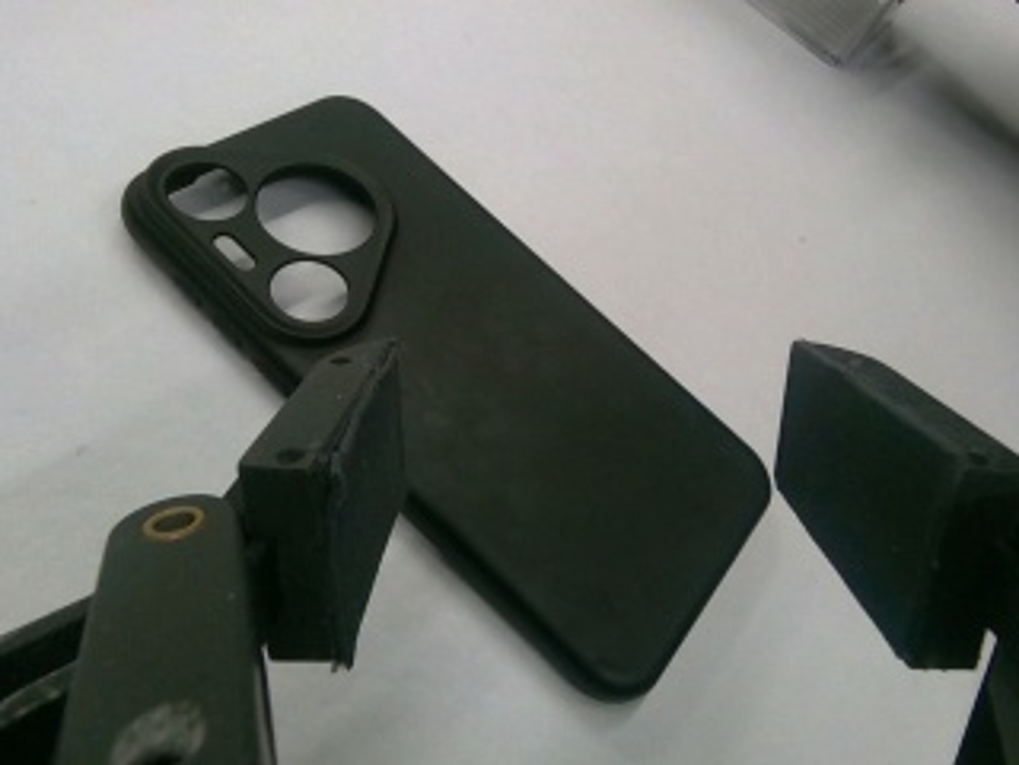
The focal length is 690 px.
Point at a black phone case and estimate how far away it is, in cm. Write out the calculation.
Position in the image: (590, 492)
Opposite edges: (224, 142), (702, 606)
Size in the image = √((702 - 224)² + (606 - 142)²) = 666 px
Real size ≈ 16.2 cm
Depth = focal length × real size / size in the image = 690 × 16.2 / 666 = 16.8 cm
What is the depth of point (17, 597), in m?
0.122
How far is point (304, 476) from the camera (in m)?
0.068
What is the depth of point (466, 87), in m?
0.232
